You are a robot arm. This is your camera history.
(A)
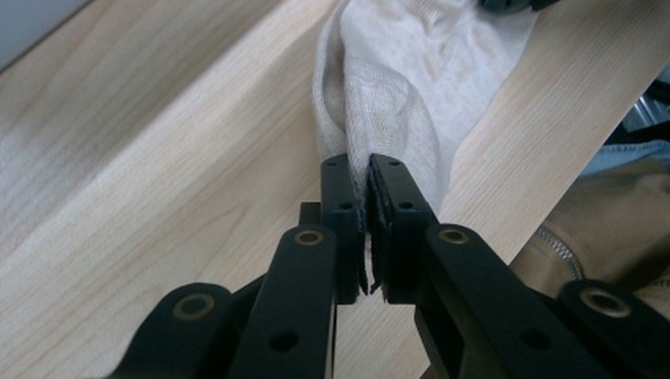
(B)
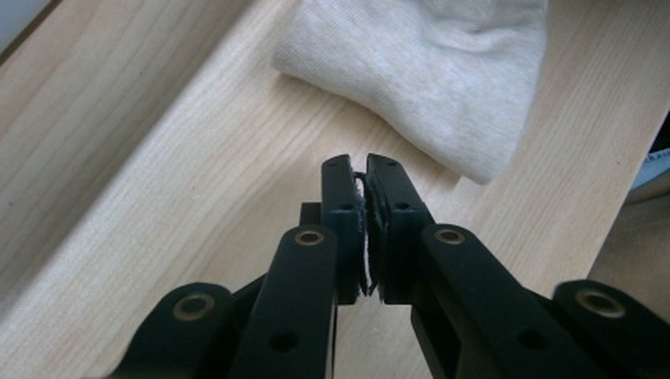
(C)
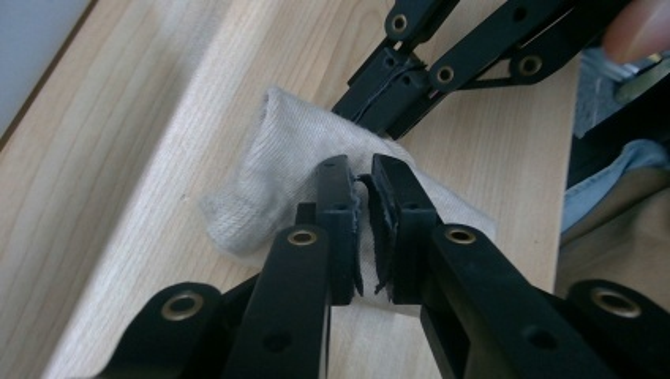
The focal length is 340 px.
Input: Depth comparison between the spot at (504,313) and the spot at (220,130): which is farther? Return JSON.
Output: {"result": "spot at (220,130)"}
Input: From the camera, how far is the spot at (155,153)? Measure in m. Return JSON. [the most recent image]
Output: {"result_m": 0.127}
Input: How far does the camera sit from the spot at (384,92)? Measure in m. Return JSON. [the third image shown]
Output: {"result_m": 0.113}
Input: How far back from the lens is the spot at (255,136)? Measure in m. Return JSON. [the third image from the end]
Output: {"result_m": 0.148}
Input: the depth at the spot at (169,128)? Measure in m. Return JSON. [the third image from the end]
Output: {"result_m": 0.138}
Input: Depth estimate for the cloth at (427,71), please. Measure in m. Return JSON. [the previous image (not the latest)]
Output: {"result_m": 0.104}
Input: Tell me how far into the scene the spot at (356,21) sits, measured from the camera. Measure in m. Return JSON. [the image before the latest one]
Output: {"result_m": 0.097}
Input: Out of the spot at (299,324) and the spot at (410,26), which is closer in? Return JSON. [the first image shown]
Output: {"result": "spot at (299,324)"}
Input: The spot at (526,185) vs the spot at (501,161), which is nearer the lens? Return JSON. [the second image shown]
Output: {"result": "spot at (501,161)"}
